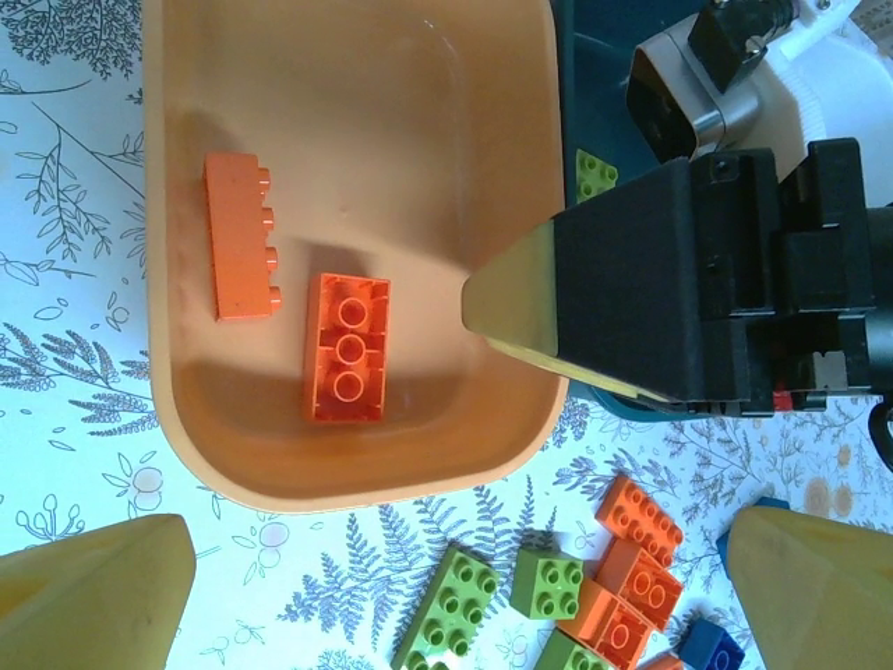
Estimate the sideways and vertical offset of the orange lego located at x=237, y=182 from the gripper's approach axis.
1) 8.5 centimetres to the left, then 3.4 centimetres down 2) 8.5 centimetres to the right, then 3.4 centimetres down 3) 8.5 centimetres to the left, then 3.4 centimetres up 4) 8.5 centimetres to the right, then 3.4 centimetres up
3

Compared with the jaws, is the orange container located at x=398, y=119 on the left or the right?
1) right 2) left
2

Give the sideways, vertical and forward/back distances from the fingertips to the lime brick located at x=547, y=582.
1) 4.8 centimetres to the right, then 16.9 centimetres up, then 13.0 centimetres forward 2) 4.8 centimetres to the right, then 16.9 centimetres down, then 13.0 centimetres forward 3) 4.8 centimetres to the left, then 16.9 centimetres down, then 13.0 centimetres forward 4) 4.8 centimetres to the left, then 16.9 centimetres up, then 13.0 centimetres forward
2

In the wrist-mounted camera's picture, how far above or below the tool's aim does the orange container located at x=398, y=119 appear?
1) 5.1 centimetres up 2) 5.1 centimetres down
1

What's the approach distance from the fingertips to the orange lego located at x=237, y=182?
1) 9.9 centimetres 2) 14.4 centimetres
2

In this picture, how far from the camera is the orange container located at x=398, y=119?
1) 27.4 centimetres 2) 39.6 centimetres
1

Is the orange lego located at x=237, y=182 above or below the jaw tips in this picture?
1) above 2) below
1

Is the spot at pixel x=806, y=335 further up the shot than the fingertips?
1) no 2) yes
2

